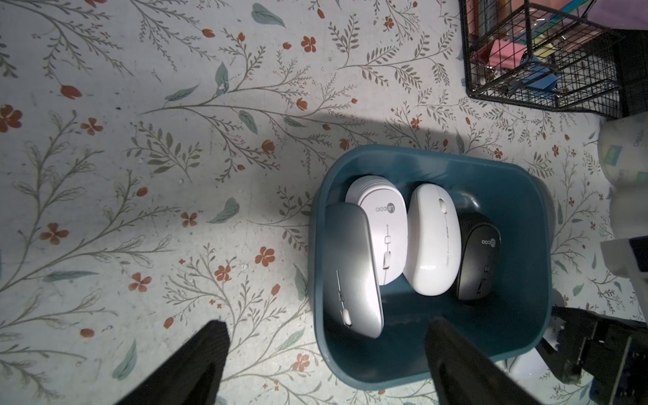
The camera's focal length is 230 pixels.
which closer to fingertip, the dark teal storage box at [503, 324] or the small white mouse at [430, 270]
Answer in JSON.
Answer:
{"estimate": "small white mouse"}
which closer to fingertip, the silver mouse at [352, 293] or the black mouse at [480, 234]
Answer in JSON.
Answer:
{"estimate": "silver mouse"}
